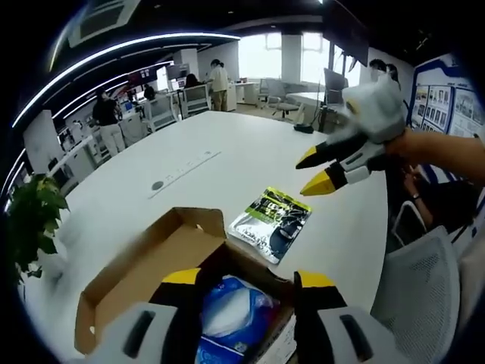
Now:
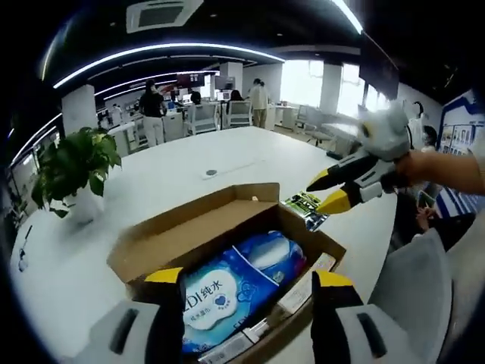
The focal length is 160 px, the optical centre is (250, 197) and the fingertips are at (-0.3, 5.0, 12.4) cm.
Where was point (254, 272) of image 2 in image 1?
[210, 344]
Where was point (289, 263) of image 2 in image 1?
[253, 326]
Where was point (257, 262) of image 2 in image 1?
[212, 325]
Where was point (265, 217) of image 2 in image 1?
[214, 260]
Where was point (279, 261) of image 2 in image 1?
[238, 325]
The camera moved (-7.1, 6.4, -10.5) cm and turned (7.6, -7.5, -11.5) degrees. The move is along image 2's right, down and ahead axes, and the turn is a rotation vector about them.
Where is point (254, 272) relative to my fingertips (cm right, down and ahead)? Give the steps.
In image 1: (210, 344)
Lens distortion: too large to triangulate
Depth by eye ≈ 21.5 cm
Right of the camera ≈ 0.6 cm
Down from the camera ≈ 10.9 cm
From the fingertips = (right, down, depth) - fingertips = (0.6, 10.9, 21.5) - (-0.3, 5.0, 12.4) = (0.9, 5.9, 9.1) cm
Between the fingers? no
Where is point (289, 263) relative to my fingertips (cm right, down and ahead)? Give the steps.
In image 1: (253, 326)
Lens distortion: too large to triangulate
Depth by eye ≈ 22.5 cm
Right of the camera ≈ 6.1 cm
Down from the camera ≈ 10.1 cm
From the fingertips = (right, down, depth) - fingertips = (6.1, 10.1, 22.5) - (-0.3, 5.0, 12.4) = (6.4, 5.1, 10.1) cm
Between the fingers? no
